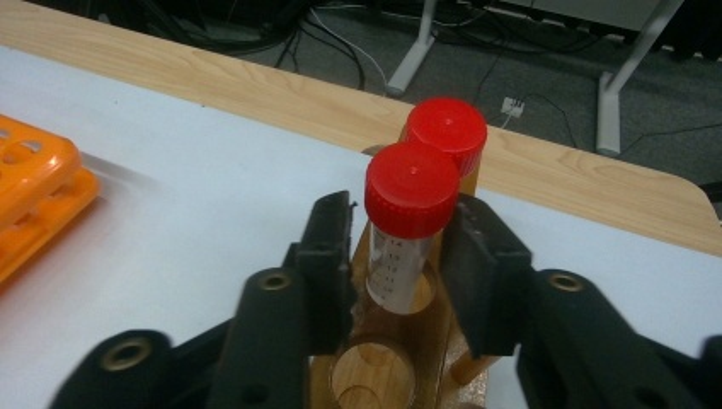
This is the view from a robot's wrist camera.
Given the red cap at 412,174 and the orange rack, the farther one from the lens is the orange rack.
The width across the red cap at 412,174 works out to 16 millimeters.
